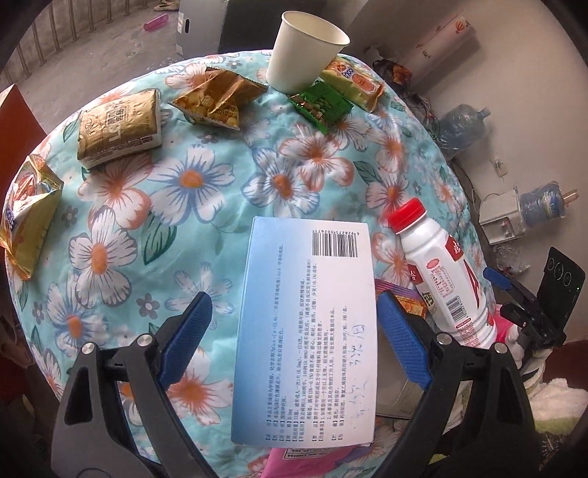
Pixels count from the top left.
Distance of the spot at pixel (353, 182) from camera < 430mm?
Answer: yes
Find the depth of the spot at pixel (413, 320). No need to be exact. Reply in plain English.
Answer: Its depth is about 83mm.
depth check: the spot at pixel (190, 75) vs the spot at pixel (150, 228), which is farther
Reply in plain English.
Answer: The spot at pixel (190, 75), I'd say.
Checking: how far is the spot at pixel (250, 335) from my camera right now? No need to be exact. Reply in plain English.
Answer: It's roughly 99mm from the lens.
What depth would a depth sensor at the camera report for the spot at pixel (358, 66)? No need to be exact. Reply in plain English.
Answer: Approximately 292mm.
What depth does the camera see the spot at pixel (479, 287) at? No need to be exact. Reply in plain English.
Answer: I'd estimate 173mm.
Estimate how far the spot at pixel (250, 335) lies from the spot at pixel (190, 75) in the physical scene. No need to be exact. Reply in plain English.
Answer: Roughly 239mm in a straight line.
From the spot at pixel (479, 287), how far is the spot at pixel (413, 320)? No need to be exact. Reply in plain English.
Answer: The distance is about 170mm.
